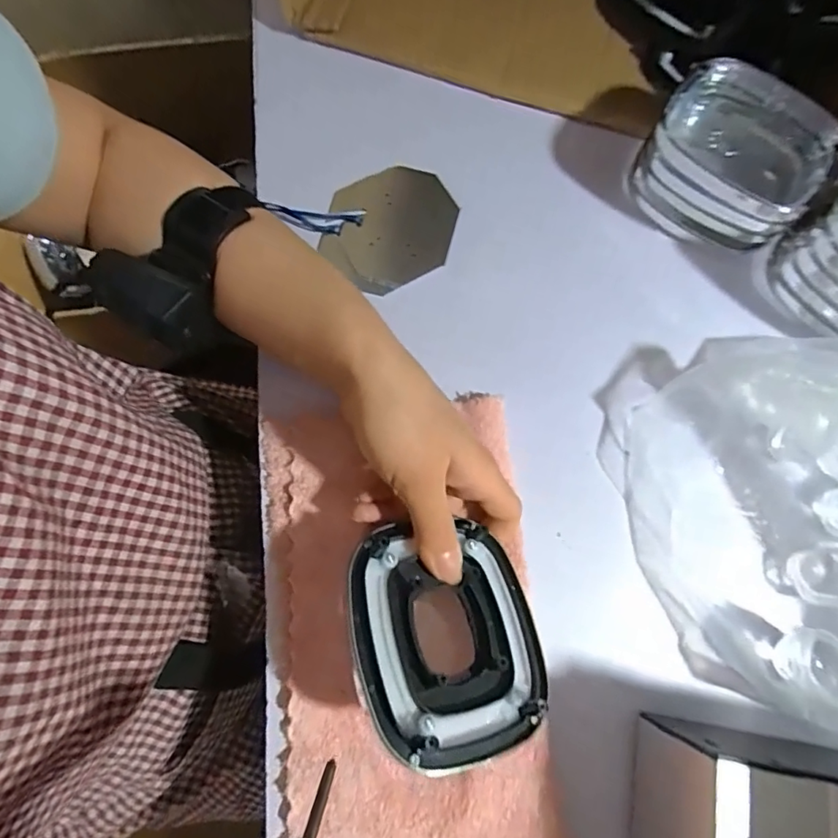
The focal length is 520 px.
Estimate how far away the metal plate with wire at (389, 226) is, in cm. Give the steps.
Edge pixels: (320, 237), (452, 237)
Physical span ≈ 9.8 cm
Apparent span = 452 - 320 = 132 px
Distance from the camera = focal length · physical span / apparent span = 520 · 9.8 / 132 = 38.6 cm
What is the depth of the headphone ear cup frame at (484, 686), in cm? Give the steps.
Edge pixels: (456, 519), (456, 772)
Physical span ≈ 13.1 cm
Apparent span = 772 - 519 = 253 px
Distance from the camera = focal length · physical span / apparent span = 520 · 13.1 / 253 = 26.9 cm
